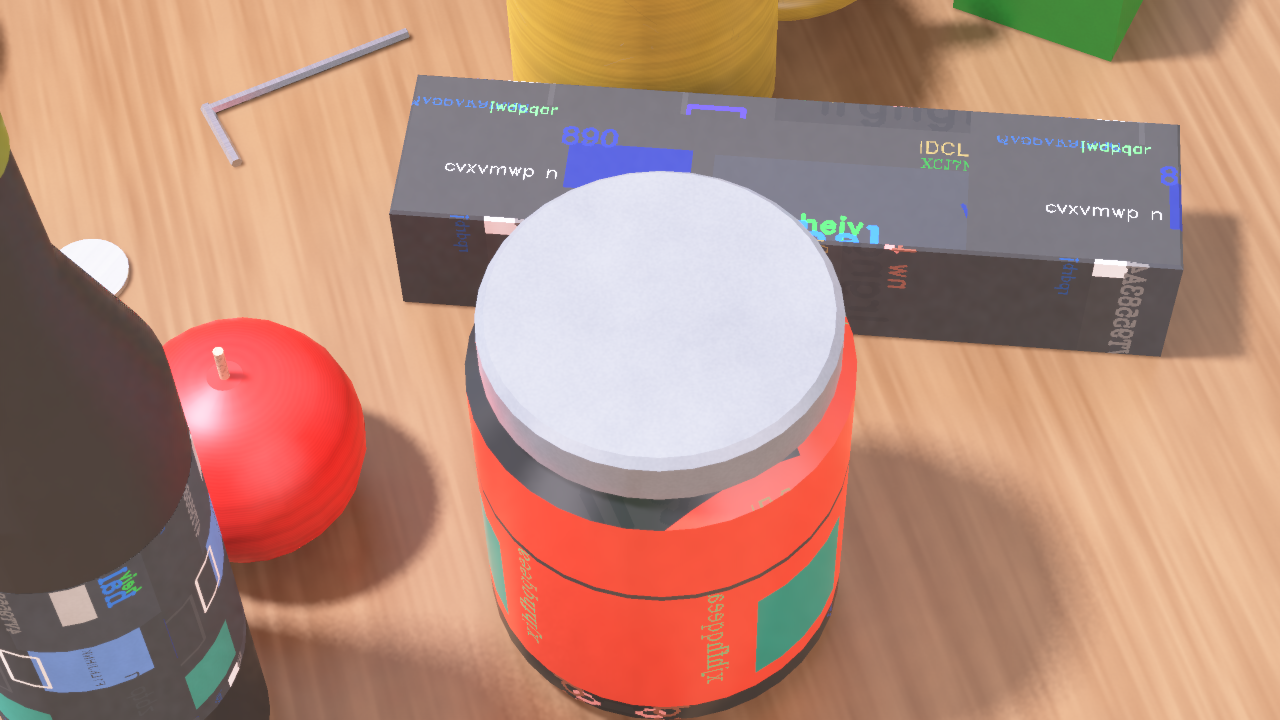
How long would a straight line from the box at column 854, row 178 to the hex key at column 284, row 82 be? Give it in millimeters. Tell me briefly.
177 mm

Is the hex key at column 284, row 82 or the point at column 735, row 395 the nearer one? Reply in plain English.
The point at column 735, row 395, by the look of it.

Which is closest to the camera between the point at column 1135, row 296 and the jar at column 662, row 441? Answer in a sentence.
The closer one is the jar at column 662, row 441.

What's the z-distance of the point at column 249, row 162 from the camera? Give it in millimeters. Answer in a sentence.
I'd say 709 mm.

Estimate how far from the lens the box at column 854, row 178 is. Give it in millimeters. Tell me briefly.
Somewhere near 650 mm.

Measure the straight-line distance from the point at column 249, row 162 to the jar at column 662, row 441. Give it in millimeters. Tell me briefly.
roughly 236 mm

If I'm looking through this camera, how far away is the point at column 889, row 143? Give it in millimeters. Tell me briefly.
Close to 657 mm.

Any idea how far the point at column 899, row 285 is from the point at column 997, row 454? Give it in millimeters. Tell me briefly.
Just about 51 mm.

